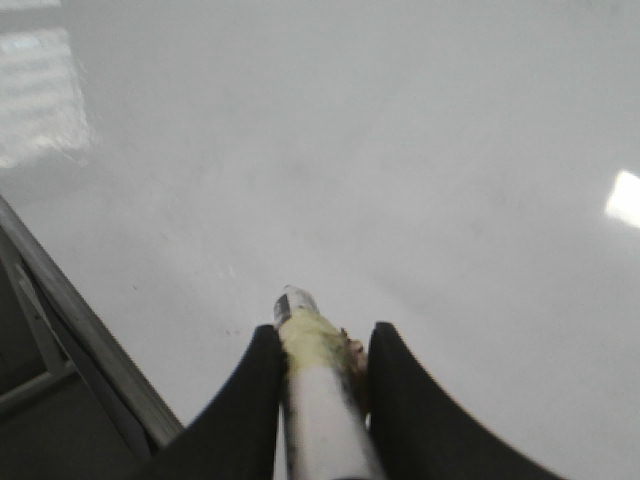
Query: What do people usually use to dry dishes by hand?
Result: A tea towel
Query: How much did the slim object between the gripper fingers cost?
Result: I can't tell its price from a photo.
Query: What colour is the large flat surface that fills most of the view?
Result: It is a pale grey or whitish colour.
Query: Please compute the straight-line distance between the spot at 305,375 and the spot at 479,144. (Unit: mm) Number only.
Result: 247
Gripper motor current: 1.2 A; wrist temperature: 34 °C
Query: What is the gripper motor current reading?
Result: The gripper motor current is 1.2 A.
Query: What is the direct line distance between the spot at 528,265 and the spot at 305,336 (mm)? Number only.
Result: 198
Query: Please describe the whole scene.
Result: The dark fingers of a gripper reach in from the bottom, with a slim white and yellowish object between them. Behind them is a large pale, shiny surface with bright reflections. A dark area with what looks like a metal frame is visible at the lower left.
